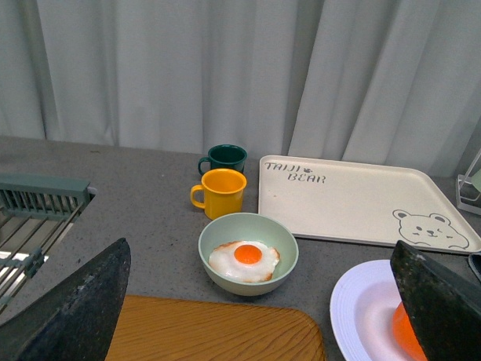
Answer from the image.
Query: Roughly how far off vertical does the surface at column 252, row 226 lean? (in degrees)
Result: 24
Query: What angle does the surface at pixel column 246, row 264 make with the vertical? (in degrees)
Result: 85
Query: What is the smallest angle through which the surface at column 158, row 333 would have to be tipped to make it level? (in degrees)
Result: 1
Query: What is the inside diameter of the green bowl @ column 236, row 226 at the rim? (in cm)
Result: 12.8
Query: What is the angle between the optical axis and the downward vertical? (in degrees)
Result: 59
